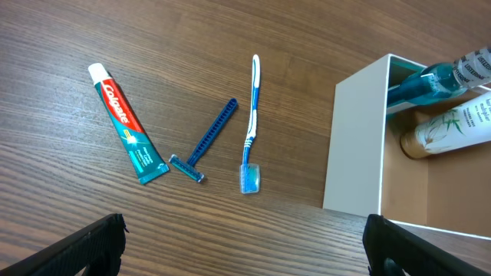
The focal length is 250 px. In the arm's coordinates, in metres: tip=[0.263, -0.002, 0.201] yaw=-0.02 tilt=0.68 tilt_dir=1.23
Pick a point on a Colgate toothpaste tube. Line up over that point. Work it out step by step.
Colgate toothpaste tube: at (150, 165)
Spot straight below the gripper: (200, 197)
Offset right in the picture ≈ -0.059 m
Offset up in the picture ≈ 0.036 m
Picture right, in the arm's axes = (cos(yaw), sin(yaw)) = (cos(-0.02), sin(-0.02)) = (1.000, -0.020)
Picture up, in the arm's axes = (-sin(yaw), cos(yaw)) = (0.020, 1.000)
Move = offset right × picture right + offset up × picture up = -0.059 × (1.000, -0.020) + 0.036 × (0.020, 1.000) = (-0.058, 0.037) m
New position = tip + move = (0.263, -0.002) + (-0.058, 0.037) = (0.205, 0.035) m
Length of the move = √((-0.058)² + 0.037²) = 0.069 m
Lined up before moving (within 0.02 m)? 0.069 ≥ 0.02, so no
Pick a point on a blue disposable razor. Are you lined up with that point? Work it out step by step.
Blue disposable razor: at (186, 167)
Spot straight below the gripper: (200, 197)
Offset right in the picture ≈ -0.019 m
Offset up in the picture ≈ 0.035 m
Picture right, in the arm's axes = (cos(yaw), sin(yaw)) = (cos(-0.02), sin(-0.02)) = (1.000, -0.020)
Picture up, in the arm's axes = (-sin(yaw), cos(yaw)) = (0.020, 1.000)
Move = offset right × picture right + offset up × picture up = -0.019 × (1.000, -0.020) + 0.035 × (0.020, 1.000) = (-0.018, 0.035) m
New position = tip + move = (0.263, -0.002) + (-0.018, 0.035) = (0.245, 0.033) m
Length of the move = √((-0.018)² + 0.035²) = 0.039 m
Lined up (within 0.02 m)? 0.039 ≥ 0.02, so no
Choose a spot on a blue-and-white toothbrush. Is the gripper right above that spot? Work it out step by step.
Blue-and-white toothbrush: at (249, 169)
Spot straight below the gripper: (200, 197)
Offset right in the picture ≈ 0.059 m
Offset up in the picture ≈ 0.035 m
Picture right, in the arm's axes = (cos(yaw), sin(yaw)) = (cos(-0.02), sin(-0.02)) = (1.000, -0.020)
Picture up, in the arm's axes = (-sin(yaw), cos(yaw)) = (0.020, 1.000)
Move = offset right × picture right + offset up × picture up = 0.059 × (1.000, -0.020) + 0.035 × (0.020, 1.000) = (0.060, 0.034) m
New position = tip + move = (0.263, -0.002) + (0.060, 0.034) = (0.323, 0.032) m
Length of the move = √(0.060² + 0.034²) = 0.069 m
Lined up (within 0.02 m)? 0.069 ≥ 0.02, so no
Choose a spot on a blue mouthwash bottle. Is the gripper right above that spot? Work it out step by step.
Blue mouthwash bottle: at (446, 80)
Spot straight below the gripper: (200, 197)
Offset right in the picture ≈ 0.224 m
Offset up in the picture ≈ 0.119 m
Picture right, in the arm's axes = (cos(yaw), sin(yaw)) = (cos(-0.02), sin(-0.02)) = (1.000, -0.020)
Picture up, in the arm's axes = (-sin(yaw), cos(yaw)) = (0.020, 1.000)
Move = offset right × picture right + offset up × picture up = 0.224 × (1.000, -0.020) + 0.119 × (0.020, 1.000) = (0.226, 0.115) m
New position = tip + move = (0.263, -0.002) + (0.226, 0.115) = (0.489, 0.113) m
Length of the move = √(0.226² + 0.115²) = 0.254 m
Lined up (within 0.02 m)? 0.254 ≥ 0.02, so no
